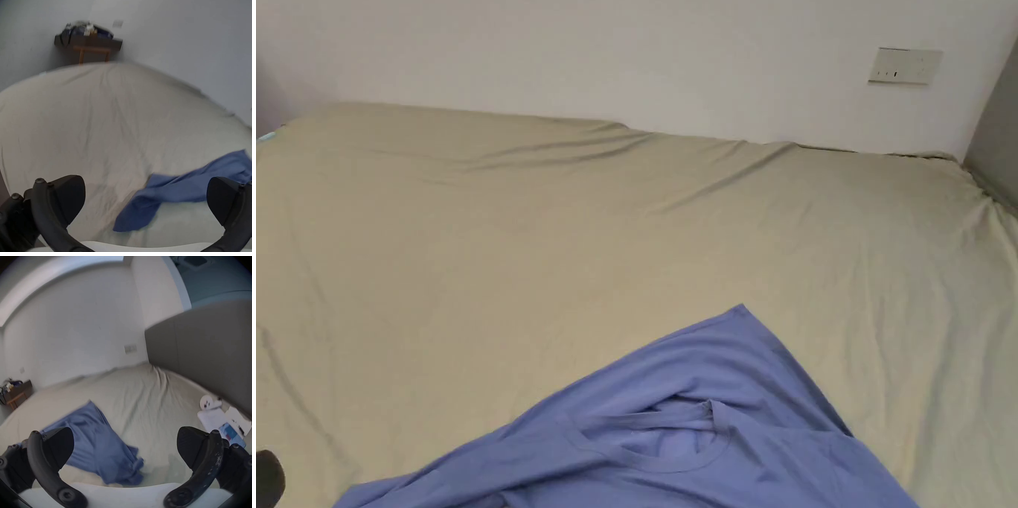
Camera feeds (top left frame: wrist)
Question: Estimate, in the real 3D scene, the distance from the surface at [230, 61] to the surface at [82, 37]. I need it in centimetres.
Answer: Close to 154.5 cm.

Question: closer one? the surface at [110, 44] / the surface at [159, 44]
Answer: The surface at [159, 44] is closest.

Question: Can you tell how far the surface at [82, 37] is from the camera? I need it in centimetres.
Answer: Approximately 91.5 cm.

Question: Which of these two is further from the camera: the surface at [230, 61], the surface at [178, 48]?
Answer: I think the surface at [178, 48].

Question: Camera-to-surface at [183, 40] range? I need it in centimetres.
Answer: Somewhere near 80.4 cm.

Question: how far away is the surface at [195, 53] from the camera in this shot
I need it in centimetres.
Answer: That's 78.0 cm.

